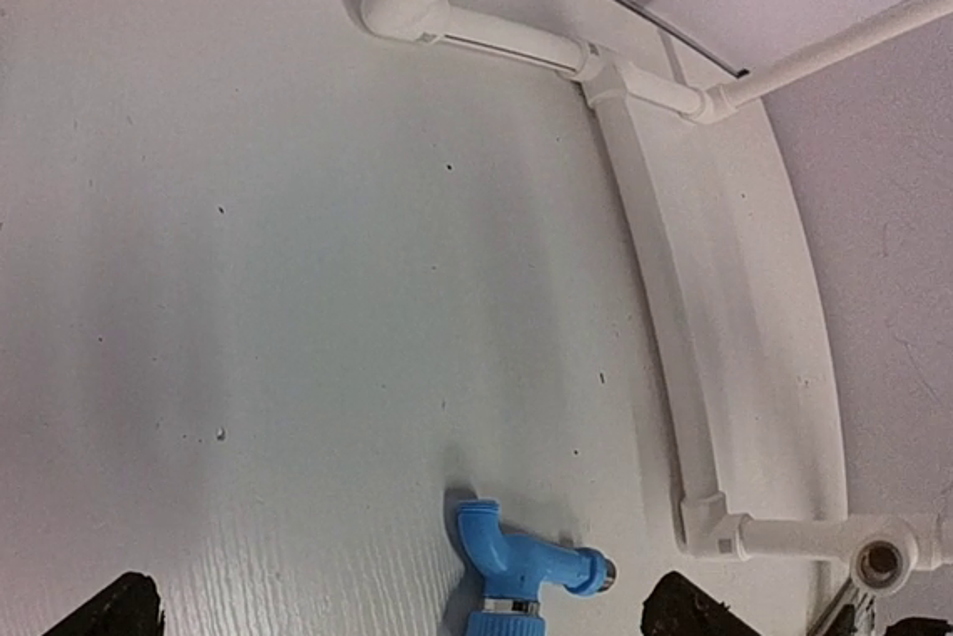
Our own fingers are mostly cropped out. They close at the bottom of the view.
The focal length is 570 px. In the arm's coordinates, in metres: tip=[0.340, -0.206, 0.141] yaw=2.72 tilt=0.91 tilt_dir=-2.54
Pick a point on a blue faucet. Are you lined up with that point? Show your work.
Blue faucet: pixel (515, 563)
Where the gripper would land if lowered straight down: (214, 536)
Gap right in the image ~ 0.134 m
Gap up in the image ~ -0.015 m
Image right, in the arm's axes = (cos(yaw), sin(yaw)) = (cos(2.72), sin(2.72)) = (-0.912, 0.409)
Image up, in the arm's axes = (-sin(yaw), cos(yaw)) = (-0.409, -0.912)
Move = gap right * image right + gap up * image up = 0.134 * (-0.912, 0.409) + (-0.015) * (-0.409, -0.912) = (-0.116, 0.068) m
New position = tip + move = (0.340, -0.206) + (-0.116, 0.068) = (0.224, -0.138) m
Distance to move = sqrt((-0.116)**2 + 0.068**2) = 0.134 m
Lined up (within 0.02 m)? 0.134 >= 0.02, so no
